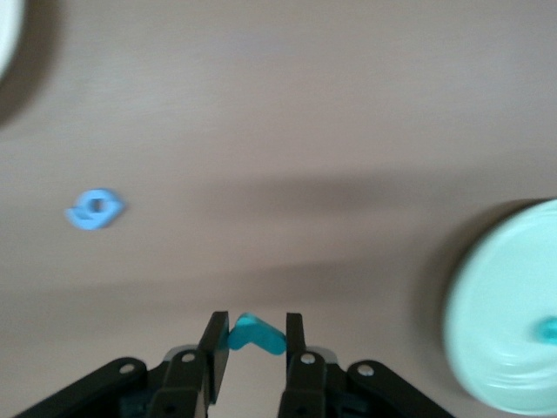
> Tell me how far into the scene the green plate at [495, 305] sits, measured from the camera.
It's about 11.5 inches away.
> Tell me how far into the scene the spot at pixel [285, 97] sits, measured from the camera.
It's about 9.6 inches away.
> Tell me how far into the scene the spot at pixel [29, 91] sits, measured from the camera.
It's about 8.9 inches away.
> Tell me how far into the scene the spot at pixel [290, 350] sits, measured from the camera.
It's about 4.9 inches away.
> Tell me how far into the scene the spot at pixel [97, 18] sits, measured from the camera.
It's about 8.7 inches away.
> Tell me how far into the scene the spot at pixel [414, 250] sits, measured from the camera.
It's about 10.9 inches away.
> From this vantage point, how far off is the spot at pixel [138, 187]?
The depth is 9.7 inches.
> I'm wondering how far the green plate at [495, 305] is from the spot at pixel [97, 18].
I get 15.0 inches.
